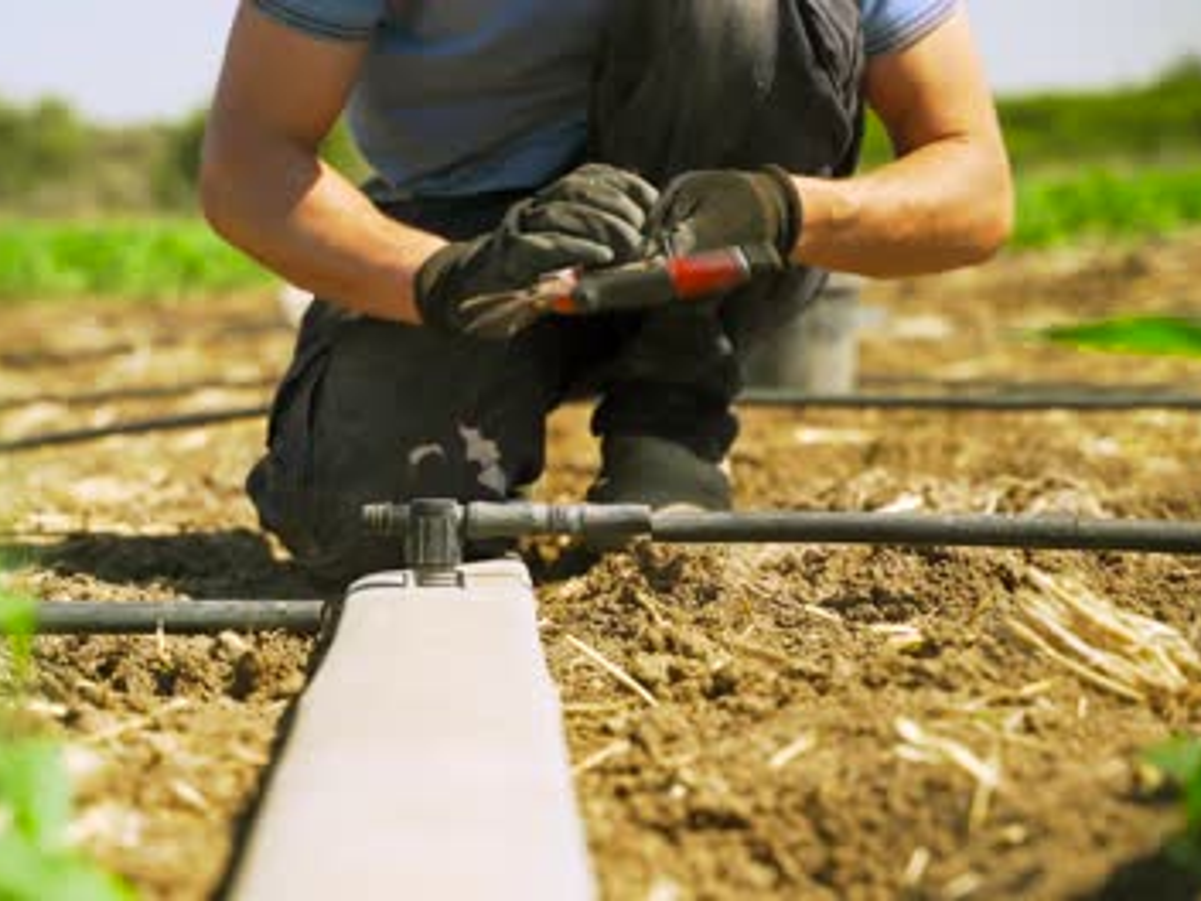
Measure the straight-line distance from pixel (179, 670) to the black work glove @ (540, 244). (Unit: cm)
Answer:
39.1 centimetres
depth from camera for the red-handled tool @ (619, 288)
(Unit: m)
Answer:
1.792 metres
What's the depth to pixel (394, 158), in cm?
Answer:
207.4 centimetres
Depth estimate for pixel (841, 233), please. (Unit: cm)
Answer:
189.5 centimetres
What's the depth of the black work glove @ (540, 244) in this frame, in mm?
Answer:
1788 millimetres
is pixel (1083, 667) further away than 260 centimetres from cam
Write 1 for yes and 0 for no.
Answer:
0
